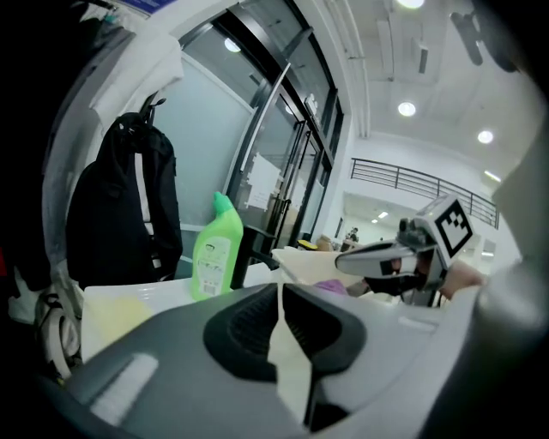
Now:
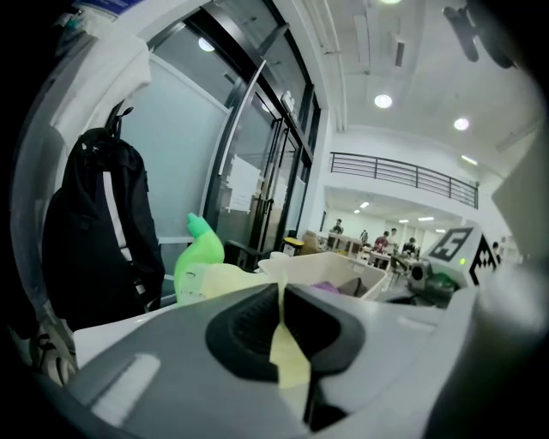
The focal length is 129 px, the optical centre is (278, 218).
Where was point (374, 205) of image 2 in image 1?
[393, 216]
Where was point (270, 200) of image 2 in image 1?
[288, 200]
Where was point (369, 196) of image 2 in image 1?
[388, 206]
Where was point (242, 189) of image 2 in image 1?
[261, 187]
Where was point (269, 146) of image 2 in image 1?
[291, 147]
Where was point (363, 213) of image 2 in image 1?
[381, 224]
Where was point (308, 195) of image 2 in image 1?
[326, 199]
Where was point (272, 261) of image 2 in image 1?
[284, 251]
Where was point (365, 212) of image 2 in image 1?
[383, 222]
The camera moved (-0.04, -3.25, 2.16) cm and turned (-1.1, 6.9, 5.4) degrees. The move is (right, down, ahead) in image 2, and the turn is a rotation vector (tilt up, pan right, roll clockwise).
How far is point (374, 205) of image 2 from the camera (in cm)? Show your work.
Same point in image 1: (393, 216)
Lens distortion: too large to triangulate
Estimated depth ~ 419.0 cm
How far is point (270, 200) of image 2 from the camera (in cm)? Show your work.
Same point in image 1: (288, 200)
Lens distortion: small
With the camera's turn undone = (288, 200) rotated by (1.1, -6.9, -5.4) degrees = (271, 197)
Parallax in y = 197 - 200 = -3 px, too small to triangulate
Estimated depth ~ 184.2 cm
